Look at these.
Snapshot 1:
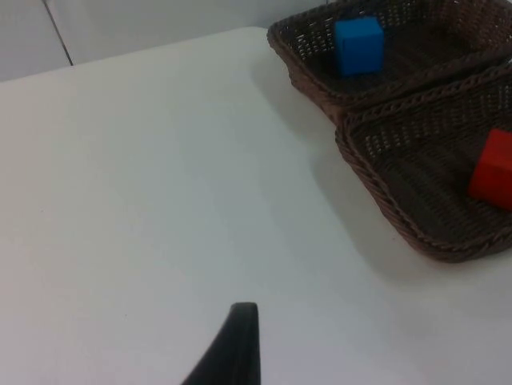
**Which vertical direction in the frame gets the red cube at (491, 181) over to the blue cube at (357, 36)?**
up

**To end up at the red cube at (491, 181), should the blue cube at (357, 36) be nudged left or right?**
right

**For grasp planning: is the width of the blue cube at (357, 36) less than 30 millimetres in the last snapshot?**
no

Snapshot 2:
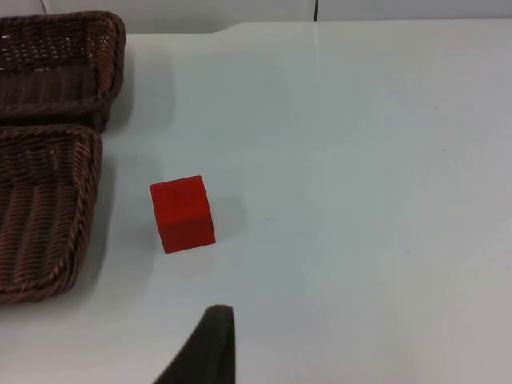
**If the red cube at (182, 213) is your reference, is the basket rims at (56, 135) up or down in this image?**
up

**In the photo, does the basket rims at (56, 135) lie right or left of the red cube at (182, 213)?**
left

